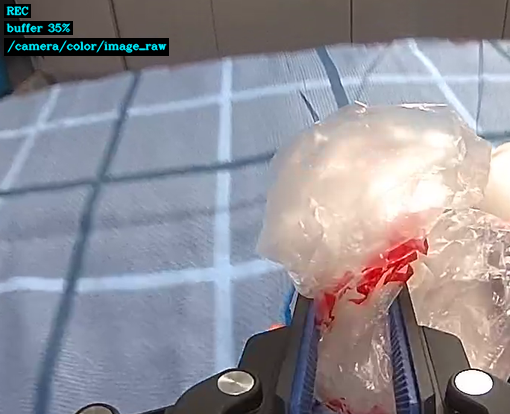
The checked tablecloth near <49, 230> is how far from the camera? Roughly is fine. 33 cm
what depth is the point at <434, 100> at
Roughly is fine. 39 cm
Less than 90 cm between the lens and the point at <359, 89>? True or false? True
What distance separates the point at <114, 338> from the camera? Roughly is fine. 25 cm
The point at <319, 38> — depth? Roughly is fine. 126 cm
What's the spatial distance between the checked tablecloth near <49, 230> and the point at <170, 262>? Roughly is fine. 11 cm
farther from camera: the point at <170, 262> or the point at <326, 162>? The point at <170, 262>
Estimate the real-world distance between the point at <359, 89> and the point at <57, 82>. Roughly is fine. 165 cm
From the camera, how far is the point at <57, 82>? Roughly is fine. 172 cm
